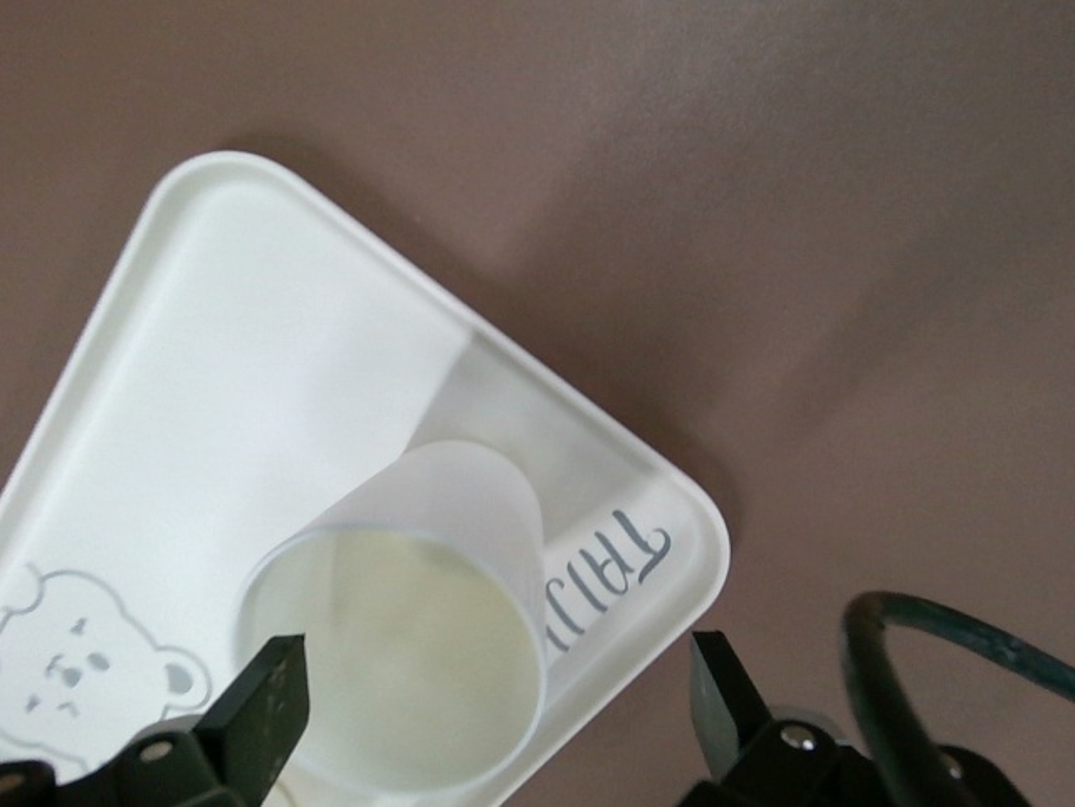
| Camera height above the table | 0.21 m |
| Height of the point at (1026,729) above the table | 0.00 m |
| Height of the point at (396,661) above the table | 0.06 m |
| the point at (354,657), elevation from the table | 0.06 m |
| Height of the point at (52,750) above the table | 0.00 m |
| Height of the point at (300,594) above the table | 0.07 m |
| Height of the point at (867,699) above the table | 0.12 m |
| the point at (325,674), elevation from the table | 0.07 m |
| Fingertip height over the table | 0.07 m |
